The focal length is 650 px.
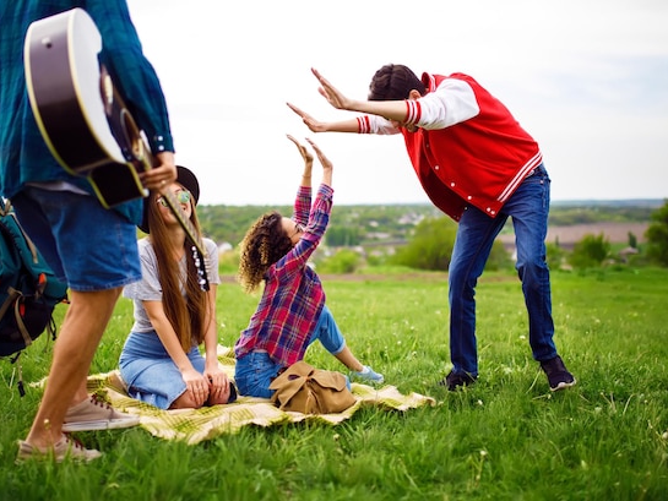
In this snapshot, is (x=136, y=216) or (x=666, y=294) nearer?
(x=136, y=216)

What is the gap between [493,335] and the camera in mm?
7057

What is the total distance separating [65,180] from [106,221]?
0.23 m

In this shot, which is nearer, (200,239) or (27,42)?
(27,42)

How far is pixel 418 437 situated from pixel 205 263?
1.78 m

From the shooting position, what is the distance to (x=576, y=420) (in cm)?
358

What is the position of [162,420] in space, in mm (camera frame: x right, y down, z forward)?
(-935, 929, 3539)

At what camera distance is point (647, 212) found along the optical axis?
33418 mm

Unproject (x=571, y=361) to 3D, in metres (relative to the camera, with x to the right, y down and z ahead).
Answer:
(1.90, 0.89, 5.21)

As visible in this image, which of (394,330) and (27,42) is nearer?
(27,42)

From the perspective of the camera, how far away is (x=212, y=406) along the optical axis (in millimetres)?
4043

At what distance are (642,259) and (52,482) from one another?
1255 inches

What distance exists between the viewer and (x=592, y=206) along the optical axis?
43995 millimetres

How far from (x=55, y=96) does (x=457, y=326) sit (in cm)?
317

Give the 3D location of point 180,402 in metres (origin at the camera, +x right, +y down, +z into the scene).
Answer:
(-0.93, 0.93, 3.96)

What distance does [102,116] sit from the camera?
2473 mm

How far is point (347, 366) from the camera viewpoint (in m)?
5.00

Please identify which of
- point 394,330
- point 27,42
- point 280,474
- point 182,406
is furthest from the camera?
point 394,330

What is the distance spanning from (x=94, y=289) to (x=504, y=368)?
10.7 ft

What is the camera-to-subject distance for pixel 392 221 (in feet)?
134

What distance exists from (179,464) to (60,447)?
622mm

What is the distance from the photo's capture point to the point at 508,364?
17.3ft

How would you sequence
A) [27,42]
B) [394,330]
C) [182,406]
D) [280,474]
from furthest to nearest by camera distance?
[394,330] > [182,406] > [280,474] > [27,42]
